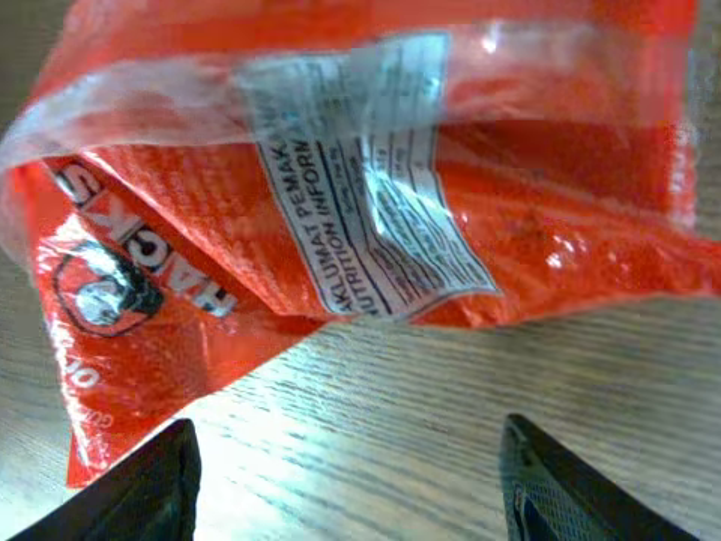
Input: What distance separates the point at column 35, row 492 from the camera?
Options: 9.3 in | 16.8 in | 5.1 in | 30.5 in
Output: 9.3 in
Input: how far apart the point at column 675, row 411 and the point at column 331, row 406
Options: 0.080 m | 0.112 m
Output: 0.080 m
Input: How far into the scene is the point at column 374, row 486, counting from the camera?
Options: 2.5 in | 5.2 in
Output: 5.2 in
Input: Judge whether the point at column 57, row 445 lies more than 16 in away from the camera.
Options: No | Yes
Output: No
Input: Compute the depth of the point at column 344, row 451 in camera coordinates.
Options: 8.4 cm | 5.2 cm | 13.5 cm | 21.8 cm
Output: 13.5 cm
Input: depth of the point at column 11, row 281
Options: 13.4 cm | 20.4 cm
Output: 20.4 cm
